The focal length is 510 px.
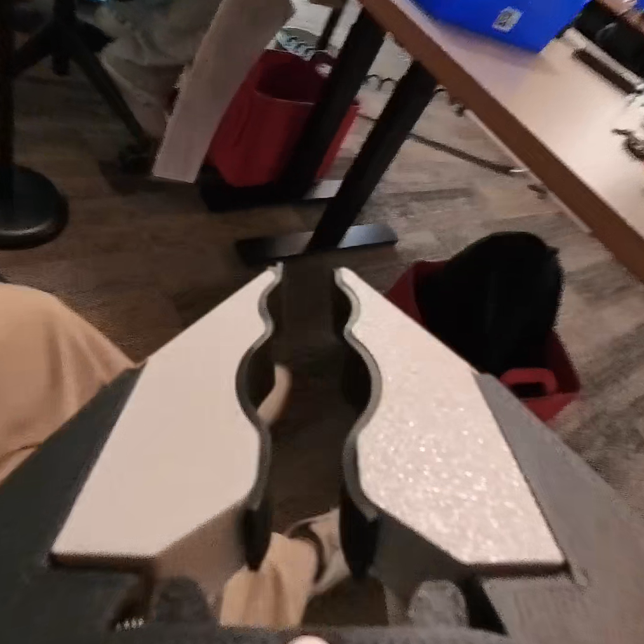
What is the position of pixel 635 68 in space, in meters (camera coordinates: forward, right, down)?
(2.142, 1.295, -1.050)

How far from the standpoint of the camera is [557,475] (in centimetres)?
7.6

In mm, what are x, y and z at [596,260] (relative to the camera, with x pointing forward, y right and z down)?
(2229, 1176, -264)

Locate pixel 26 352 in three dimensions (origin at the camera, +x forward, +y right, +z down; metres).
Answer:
(0.326, -0.191, 0.020)

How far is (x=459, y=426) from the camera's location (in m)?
0.083

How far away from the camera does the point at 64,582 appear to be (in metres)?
0.061

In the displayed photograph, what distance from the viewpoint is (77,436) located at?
80 millimetres

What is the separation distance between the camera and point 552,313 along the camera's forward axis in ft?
3.847

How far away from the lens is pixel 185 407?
0.086 metres

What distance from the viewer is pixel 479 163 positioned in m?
2.347

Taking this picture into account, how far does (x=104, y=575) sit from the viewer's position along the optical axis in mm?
62

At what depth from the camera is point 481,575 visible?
6.3 centimetres
